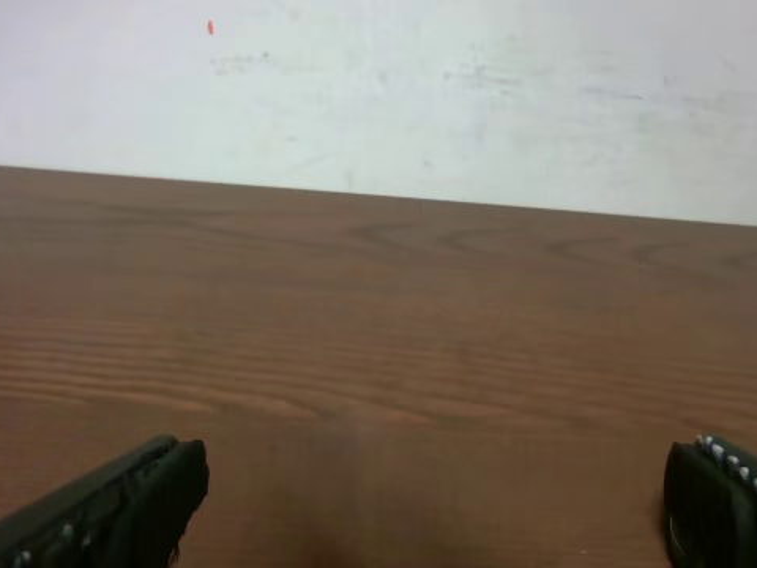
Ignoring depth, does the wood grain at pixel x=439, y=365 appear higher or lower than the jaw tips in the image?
Higher.

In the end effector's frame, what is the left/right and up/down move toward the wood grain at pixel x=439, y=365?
Left 0.1 in, down 5.6 in.

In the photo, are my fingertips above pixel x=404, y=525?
Yes.

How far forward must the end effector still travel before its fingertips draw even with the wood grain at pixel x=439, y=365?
About 9.2 in.

